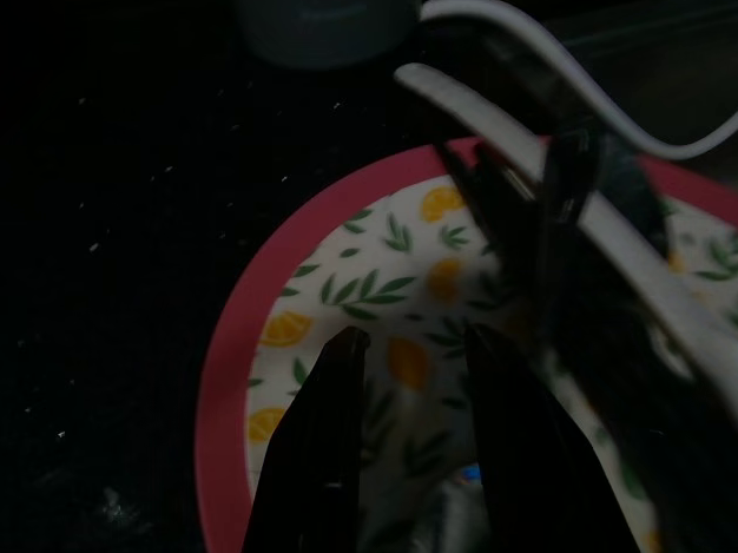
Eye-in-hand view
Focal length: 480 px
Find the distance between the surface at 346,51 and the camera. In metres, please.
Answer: 0.259 metres.
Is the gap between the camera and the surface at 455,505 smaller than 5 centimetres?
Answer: No.
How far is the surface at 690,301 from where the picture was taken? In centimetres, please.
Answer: 15.8 centimetres.
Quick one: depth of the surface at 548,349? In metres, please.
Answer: 0.151 metres.
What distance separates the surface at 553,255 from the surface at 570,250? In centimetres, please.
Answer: 0.6 centimetres.
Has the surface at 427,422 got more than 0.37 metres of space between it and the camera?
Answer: No.
